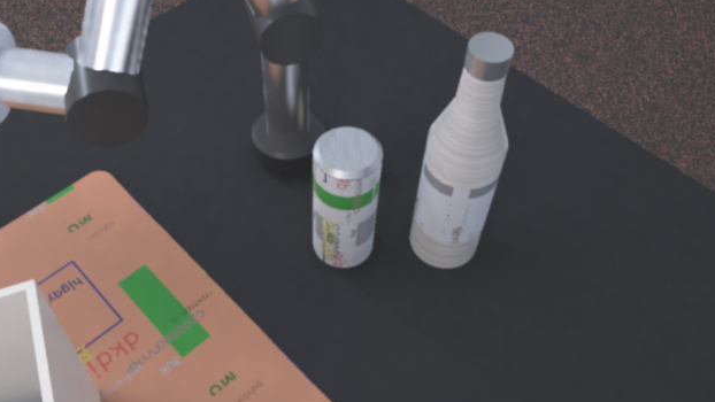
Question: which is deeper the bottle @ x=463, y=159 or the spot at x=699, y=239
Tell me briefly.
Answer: Farther: the spot at x=699, y=239

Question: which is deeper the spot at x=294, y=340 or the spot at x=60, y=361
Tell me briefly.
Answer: Farther: the spot at x=294, y=340

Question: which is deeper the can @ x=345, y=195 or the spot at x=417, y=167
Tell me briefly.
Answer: Farther: the spot at x=417, y=167

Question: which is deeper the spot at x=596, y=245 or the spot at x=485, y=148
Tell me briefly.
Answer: Farther: the spot at x=596, y=245

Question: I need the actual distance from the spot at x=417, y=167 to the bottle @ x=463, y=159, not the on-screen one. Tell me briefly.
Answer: Around 18.4cm.

